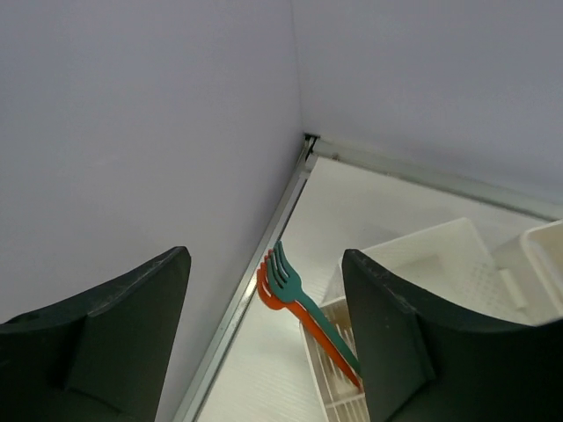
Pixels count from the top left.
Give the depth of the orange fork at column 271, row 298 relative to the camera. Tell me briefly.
Looks like 21.5 centimeters.
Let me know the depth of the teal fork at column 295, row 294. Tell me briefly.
Estimated at 22.7 centimeters.
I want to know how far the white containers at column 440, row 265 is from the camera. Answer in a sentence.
It's 36.9 centimeters away.
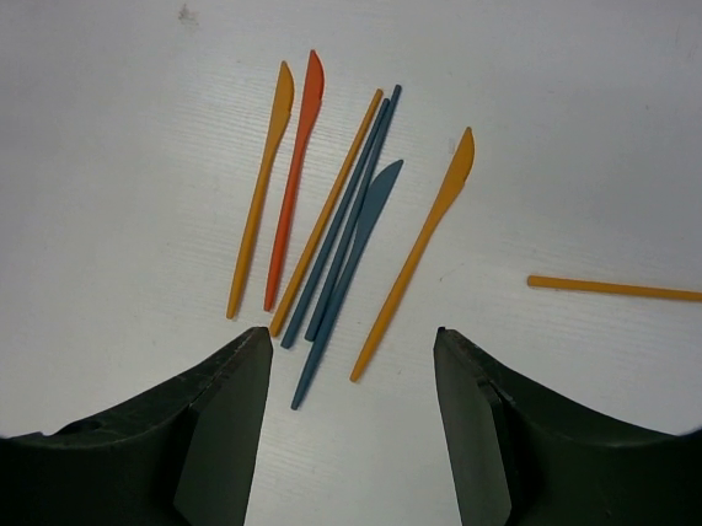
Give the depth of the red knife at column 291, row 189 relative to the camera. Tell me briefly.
Looks like 34.2 centimeters.
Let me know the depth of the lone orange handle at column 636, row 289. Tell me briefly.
Estimated at 30.3 centimeters.
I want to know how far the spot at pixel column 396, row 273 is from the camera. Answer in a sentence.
It's 33.1 centimeters away.
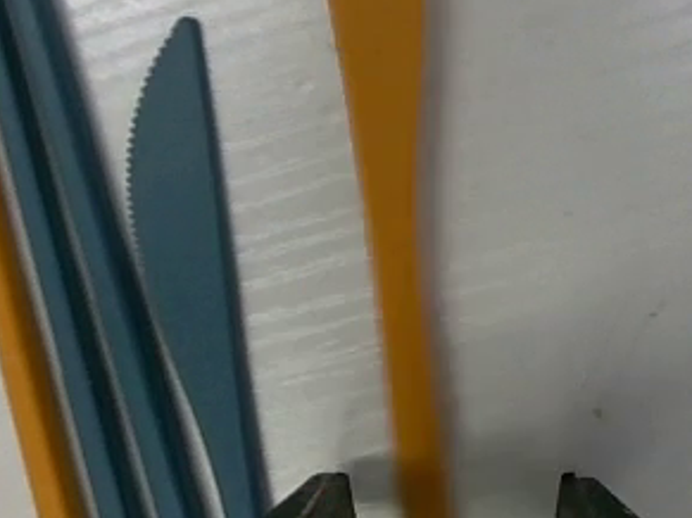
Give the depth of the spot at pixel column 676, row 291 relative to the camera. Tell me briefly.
Looks like 13.3 centimeters.
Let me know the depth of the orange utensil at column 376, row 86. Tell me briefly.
Estimated at 13.4 centimeters.
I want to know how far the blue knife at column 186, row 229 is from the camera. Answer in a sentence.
It's 14.6 centimeters away.
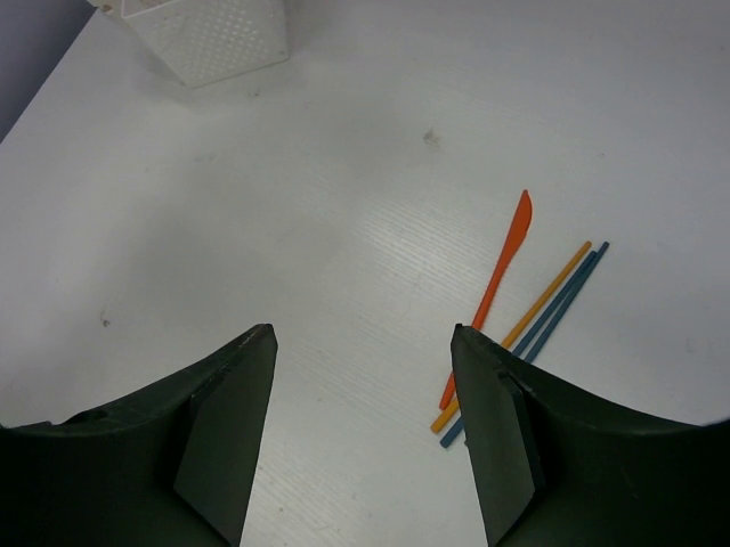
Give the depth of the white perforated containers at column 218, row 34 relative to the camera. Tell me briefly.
Looks like 42.0 centimeters.
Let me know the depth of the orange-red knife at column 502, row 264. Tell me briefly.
Estimated at 35.4 centimeters.
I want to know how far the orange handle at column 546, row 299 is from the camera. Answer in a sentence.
It's 34.0 centimeters away.
